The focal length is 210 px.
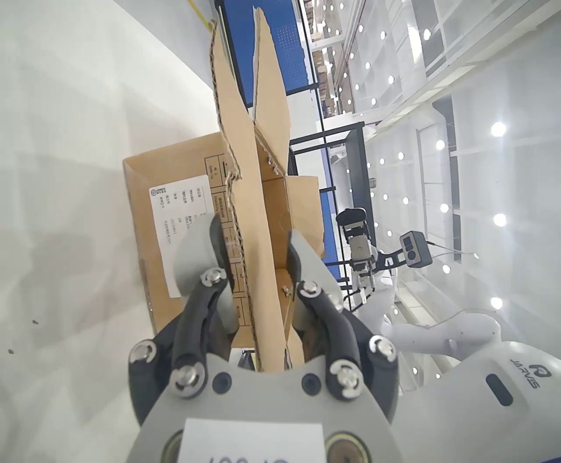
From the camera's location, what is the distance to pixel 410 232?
0.403m

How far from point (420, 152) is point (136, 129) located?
6.372m

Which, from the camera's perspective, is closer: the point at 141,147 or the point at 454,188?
the point at 141,147

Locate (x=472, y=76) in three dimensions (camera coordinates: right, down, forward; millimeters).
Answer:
(3589, -2791, 3284)

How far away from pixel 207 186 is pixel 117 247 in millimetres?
114

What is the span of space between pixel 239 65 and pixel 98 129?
347.2 centimetres

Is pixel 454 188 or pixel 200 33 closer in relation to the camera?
pixel 200 33

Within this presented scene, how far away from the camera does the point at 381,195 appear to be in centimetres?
645.1

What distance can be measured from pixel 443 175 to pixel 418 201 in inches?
36.09

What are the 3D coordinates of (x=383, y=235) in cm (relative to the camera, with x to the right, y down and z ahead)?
(360.4, 1.4, 649.9)

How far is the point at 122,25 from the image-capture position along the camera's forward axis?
254 millimetres

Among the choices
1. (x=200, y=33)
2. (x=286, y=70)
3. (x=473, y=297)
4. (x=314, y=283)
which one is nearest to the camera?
(x=314, y=283)

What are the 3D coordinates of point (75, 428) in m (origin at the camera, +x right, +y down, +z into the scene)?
(-0.152, 0.152, 0.144)

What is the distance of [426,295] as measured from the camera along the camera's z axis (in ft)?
17.347

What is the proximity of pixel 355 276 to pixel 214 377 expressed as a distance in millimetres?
483

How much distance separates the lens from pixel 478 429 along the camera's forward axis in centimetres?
31.1

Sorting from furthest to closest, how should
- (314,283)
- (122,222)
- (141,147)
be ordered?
(141,147)
(122,222)
(314,283)

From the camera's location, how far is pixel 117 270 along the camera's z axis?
0.696 feet

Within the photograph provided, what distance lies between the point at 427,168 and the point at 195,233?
6.285 m

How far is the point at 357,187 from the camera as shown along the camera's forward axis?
42.71 inches

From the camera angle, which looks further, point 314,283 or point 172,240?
point 172,240

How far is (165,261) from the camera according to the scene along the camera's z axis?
23.0cm

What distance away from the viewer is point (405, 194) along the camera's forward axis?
5679 millimetres
